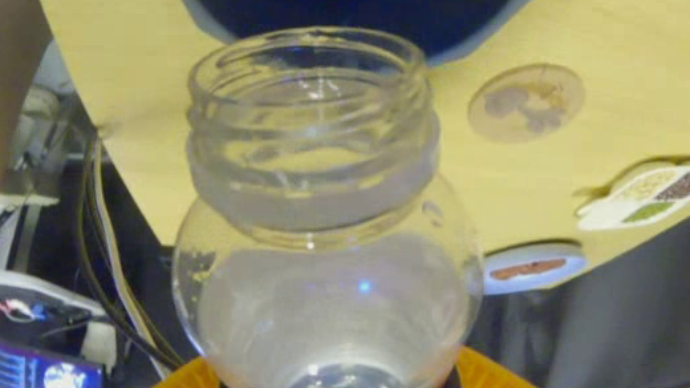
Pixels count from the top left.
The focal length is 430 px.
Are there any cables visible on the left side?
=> Yes, some cables run down the left side.
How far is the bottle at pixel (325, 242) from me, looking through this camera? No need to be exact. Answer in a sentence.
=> The range from the camera to the bottle at pixel (325, 242) is 8cm.
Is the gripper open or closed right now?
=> It looks closed around a jar.
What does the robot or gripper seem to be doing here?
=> It seems to be picking up or moving a clear, open-topped jar near a yellowish table.
